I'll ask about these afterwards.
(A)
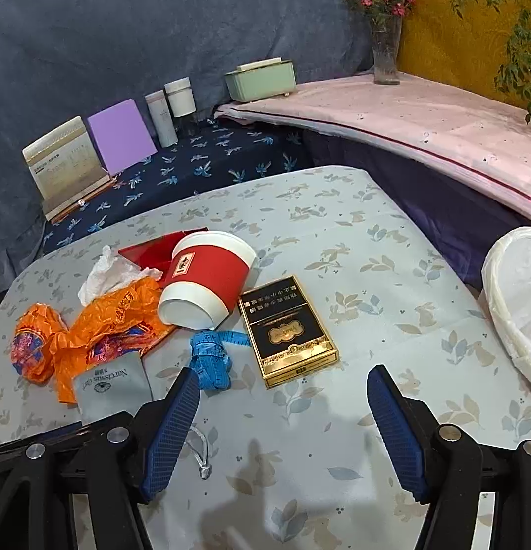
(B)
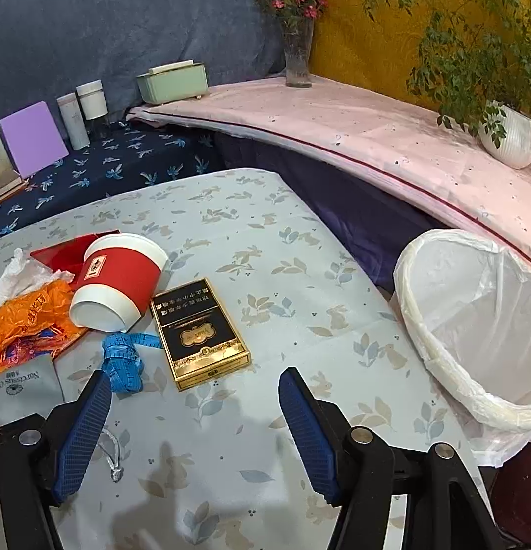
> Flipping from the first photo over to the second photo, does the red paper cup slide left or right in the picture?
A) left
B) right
A)
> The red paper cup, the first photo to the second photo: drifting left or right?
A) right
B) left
B)
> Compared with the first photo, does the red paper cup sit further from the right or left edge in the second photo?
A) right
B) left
A)
